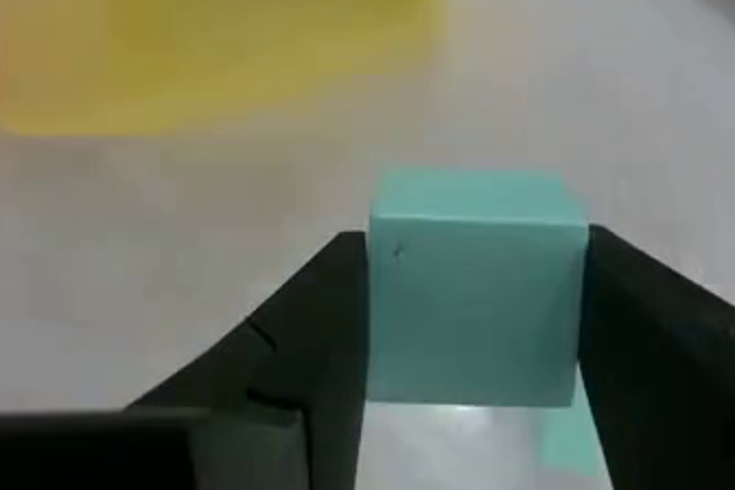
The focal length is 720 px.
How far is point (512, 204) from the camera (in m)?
0.105
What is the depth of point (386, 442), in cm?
29.6
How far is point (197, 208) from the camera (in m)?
0.324
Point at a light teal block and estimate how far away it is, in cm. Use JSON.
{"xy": [473, 285], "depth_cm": 10.0}
